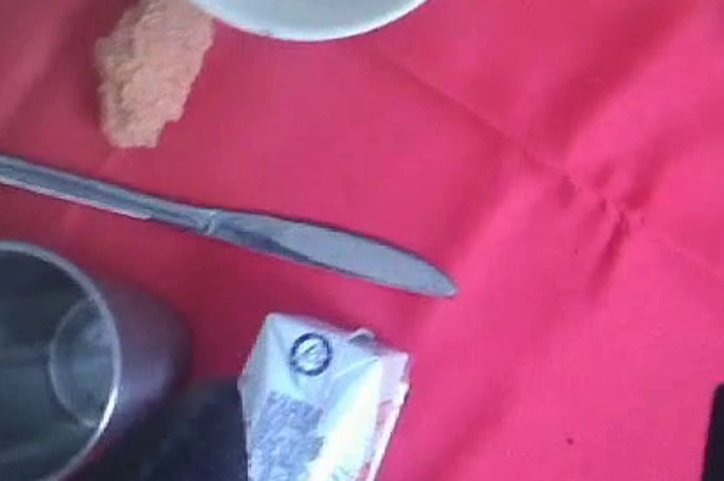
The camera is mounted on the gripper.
The red cloth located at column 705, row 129, relative to the gripper: left side or right side?
right

If the hand keeps moving straight where it points, how far until the fingertips are level with the red cloth? Report lengths in cm. Digits only.
21.8

